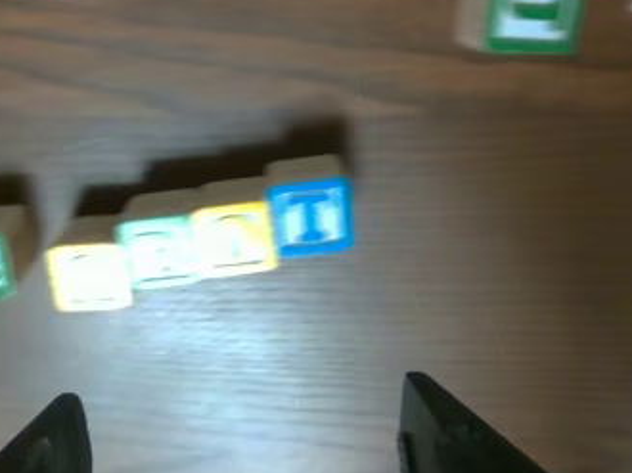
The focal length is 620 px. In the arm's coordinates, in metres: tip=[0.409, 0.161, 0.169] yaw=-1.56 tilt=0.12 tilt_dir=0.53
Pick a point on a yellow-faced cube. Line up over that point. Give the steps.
Yellow-faced cube: pixel (234, 234)
Going straight down, the gripper lands at: (253, 155)
Gap right in the picture ≈ -0.006 m
Gap up in the picture ≈ -0.024 m
Picture right, in the arm's axes = (cos(yaw), sin(yaw)) = (cos(-1.56), sin(-1.56)) = (0.011, -1.000)
Picture up, in the arm's axes = (-sin(yaw), cos(yaw)) = (1.000, 0.011)
Move = gap right · picture right + gap up · picture up = -0.006 · (0.011, -1.000) + (-0.024) · (1.000, 0.011) = (-0.024, 0.006) m
Target = tip + move = (0.409, 0.161) + (-0.024, 0.006) = (0.385, 0.167) m
Distance to move = √((-0.024)² + 0.006²) = 0.025 m
Lined up before moving (within 0.02 m)? 0.025 ≥ 0.02, so no
